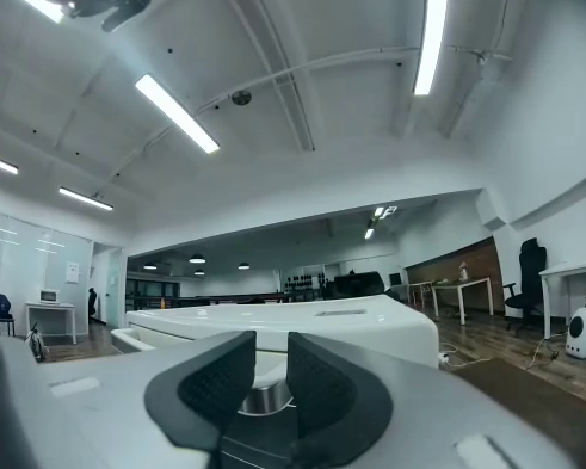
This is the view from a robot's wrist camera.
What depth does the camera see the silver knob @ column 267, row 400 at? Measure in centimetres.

Approx. 8.4cm.

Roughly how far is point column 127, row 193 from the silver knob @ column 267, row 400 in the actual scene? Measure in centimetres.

Approx. 505.9cm.

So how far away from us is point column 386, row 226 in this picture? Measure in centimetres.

Approx. 438.1cm.

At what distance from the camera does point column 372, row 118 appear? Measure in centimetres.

Approx. 237.3cm.

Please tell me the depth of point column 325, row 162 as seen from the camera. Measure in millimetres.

Approx. 2734mm.

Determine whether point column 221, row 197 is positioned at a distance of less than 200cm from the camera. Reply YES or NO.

NO.

